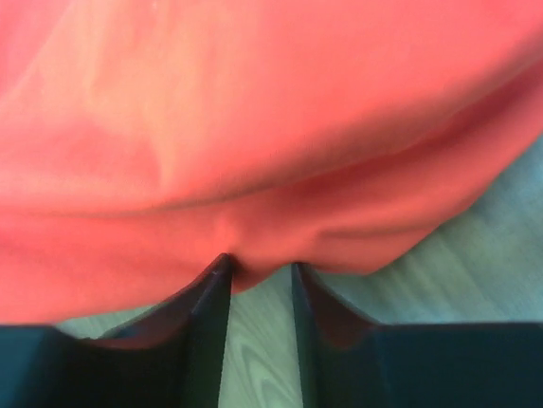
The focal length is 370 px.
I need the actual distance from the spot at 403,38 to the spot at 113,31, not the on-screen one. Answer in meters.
0.095

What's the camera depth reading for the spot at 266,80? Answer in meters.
0.096

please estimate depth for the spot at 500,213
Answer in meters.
0.132

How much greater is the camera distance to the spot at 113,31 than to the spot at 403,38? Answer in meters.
0.039

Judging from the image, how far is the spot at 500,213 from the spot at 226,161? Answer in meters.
0.101

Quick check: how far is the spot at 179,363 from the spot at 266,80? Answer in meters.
0.069

